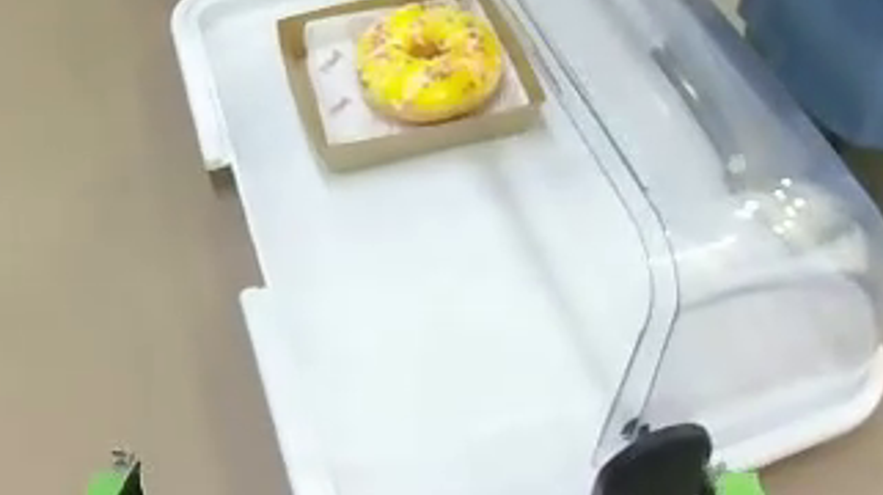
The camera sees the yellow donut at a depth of 629 mm.
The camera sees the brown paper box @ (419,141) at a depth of 605 mm.
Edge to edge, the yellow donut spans 91 mm.
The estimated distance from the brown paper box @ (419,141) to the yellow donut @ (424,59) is 60 mm.
